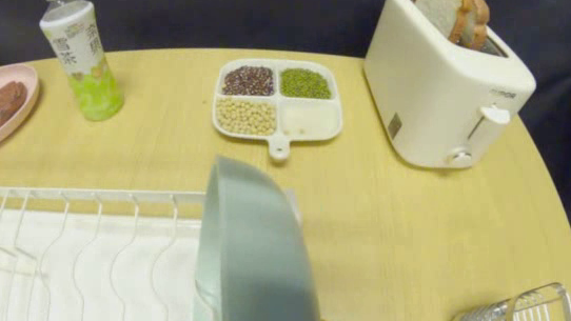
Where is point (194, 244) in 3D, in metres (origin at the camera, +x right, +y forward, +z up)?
(-0.087, 0.306, -0.090)

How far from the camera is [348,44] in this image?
602 millimetres

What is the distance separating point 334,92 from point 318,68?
0.207 feet

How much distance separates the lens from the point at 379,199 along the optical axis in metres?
0.36

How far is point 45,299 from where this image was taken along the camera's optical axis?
0.25 meters

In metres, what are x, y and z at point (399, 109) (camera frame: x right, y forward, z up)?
(0.129, 0.368, 0.068)

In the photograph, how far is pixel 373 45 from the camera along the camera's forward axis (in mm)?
448

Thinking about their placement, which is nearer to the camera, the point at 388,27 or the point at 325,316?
the point at 325,316

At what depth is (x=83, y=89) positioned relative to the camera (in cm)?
35.9

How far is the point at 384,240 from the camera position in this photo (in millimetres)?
326

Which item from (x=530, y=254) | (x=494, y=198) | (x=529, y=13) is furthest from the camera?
(x=529, y=13)

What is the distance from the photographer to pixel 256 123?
1.338 feet

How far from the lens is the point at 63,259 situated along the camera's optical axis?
27.8 cm

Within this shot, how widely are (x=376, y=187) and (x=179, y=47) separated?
457mm

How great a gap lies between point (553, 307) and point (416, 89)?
13.57 inches

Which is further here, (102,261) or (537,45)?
(537,45)

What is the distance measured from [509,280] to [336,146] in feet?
0.92

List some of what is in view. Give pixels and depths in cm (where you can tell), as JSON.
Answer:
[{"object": "grey-blue plate", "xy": [268, 302]}, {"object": "bottle", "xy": [81, 53], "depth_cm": 31.4}, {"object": "white wire dish rack", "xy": [18, 293]}, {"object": "wooden table", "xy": [418, 251], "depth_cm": 32.0}]
